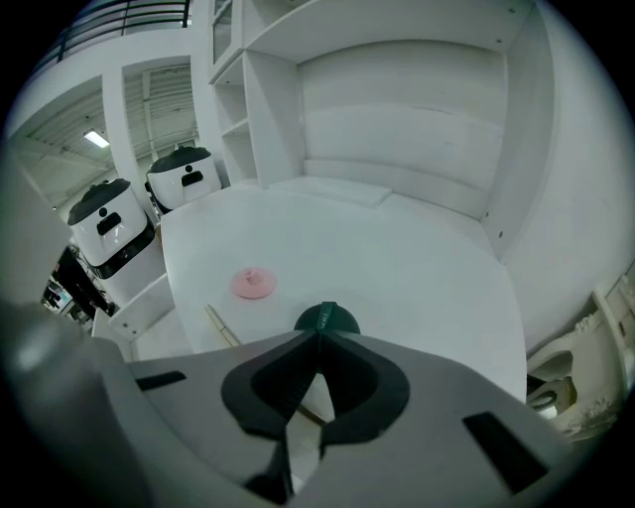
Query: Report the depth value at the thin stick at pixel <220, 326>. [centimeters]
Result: around 12.6 cm
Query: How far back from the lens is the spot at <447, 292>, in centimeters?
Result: around 14.9 cm
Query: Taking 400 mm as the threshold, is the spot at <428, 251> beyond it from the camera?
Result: no
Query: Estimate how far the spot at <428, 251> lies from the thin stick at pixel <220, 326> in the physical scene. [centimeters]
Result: around 29.7 cm
